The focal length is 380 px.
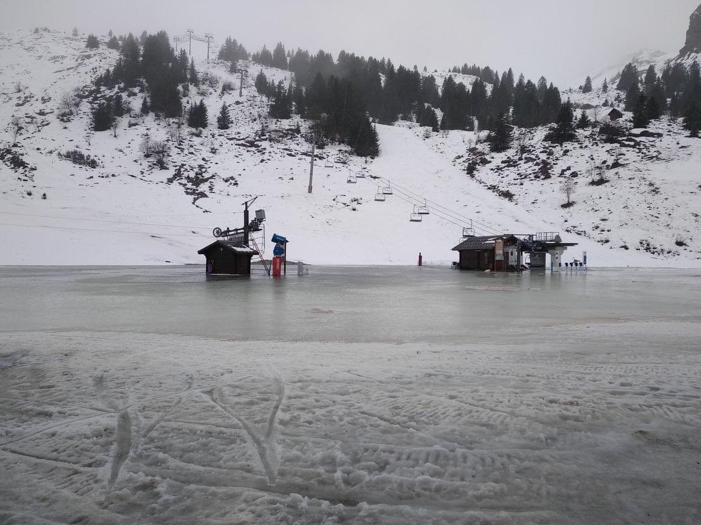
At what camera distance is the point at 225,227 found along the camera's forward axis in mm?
46036

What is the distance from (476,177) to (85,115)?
77.5 m

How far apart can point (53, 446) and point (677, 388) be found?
5.62 m

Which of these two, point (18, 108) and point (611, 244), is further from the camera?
point (18, 108)

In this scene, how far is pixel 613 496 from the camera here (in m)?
2.21

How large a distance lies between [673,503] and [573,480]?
0.49 metres

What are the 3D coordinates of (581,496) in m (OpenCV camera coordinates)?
(1.36, 1.37, 2.22)

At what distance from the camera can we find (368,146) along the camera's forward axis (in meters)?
77.4

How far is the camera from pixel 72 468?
249cm

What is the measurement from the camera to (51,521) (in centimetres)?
201

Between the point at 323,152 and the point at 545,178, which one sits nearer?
the point at 545,178

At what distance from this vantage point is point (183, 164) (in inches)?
2485

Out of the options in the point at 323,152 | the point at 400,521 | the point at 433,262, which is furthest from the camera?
the point at 323,152

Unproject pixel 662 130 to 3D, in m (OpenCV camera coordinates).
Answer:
(58.71, -24.91, 71.34)

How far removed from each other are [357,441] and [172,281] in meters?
16.6

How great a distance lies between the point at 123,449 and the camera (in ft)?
8.88

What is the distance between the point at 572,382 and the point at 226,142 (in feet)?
252

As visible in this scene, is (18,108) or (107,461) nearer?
(107,461)

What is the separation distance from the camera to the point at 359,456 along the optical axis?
2647 millimetres

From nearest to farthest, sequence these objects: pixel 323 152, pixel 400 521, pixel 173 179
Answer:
pixel 400 521 < pixel 173 179 < pixel 323 152

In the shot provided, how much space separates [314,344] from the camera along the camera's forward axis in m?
5.73

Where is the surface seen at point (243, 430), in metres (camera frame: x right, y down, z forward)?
(-0.84, 1.33, 2.99)

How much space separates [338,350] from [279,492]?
3.10m
